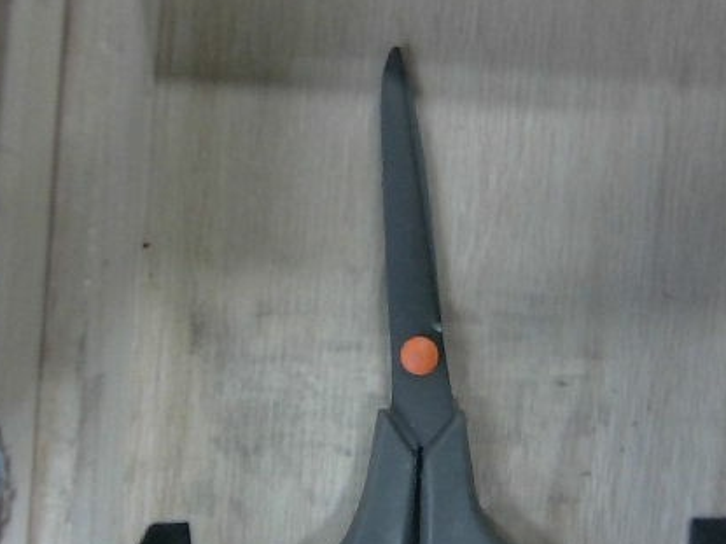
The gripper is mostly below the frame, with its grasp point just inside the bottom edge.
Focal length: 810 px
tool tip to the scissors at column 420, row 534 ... 2 inches
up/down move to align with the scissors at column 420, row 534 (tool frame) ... 1 inch down
